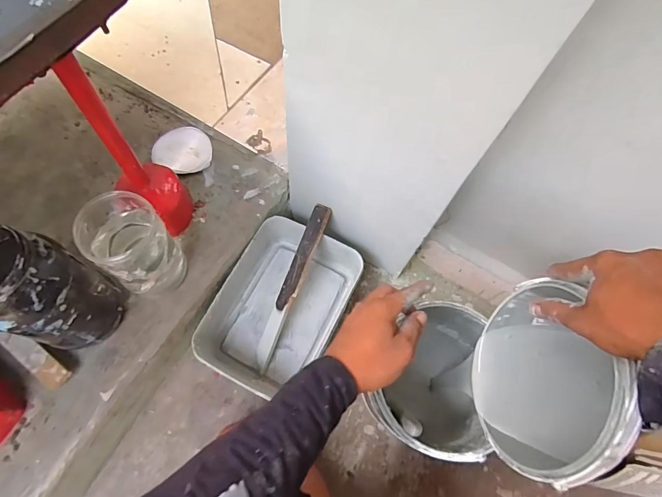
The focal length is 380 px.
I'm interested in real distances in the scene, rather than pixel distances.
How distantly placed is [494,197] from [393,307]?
243 millimetres

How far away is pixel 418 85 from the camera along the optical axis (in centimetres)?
34.7

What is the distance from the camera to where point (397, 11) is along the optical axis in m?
0.315

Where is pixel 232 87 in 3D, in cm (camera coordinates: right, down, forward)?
(-19.7, -31.8, 74.8)

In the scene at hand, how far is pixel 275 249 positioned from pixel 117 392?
0.347 m

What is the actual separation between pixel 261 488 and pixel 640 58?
0.442m

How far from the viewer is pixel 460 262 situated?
65.9cm

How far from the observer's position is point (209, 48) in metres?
0.782

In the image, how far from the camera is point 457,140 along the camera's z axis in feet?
1.238

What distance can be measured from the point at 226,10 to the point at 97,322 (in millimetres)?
715

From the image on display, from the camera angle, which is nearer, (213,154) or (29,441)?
(29,441)

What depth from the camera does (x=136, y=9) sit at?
31.53 inches

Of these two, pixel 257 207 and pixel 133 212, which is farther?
pixel 257 207

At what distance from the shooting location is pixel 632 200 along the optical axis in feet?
1.366

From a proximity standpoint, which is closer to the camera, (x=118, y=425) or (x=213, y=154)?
(x=118, y=425)

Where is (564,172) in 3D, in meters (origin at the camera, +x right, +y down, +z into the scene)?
(0.254, -0.083, 0.435)

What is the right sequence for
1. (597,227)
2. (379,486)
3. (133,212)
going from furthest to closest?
(379,486)
(133,212)
(597,227)

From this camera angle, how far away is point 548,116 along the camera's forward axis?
388 mm

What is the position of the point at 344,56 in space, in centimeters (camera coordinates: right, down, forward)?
(1.1, -17.9, 35.8)

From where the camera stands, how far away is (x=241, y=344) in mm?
656

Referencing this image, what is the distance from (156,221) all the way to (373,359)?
323 millimetres

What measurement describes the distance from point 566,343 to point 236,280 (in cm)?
51.0

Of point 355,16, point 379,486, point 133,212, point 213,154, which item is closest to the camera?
point 355,16
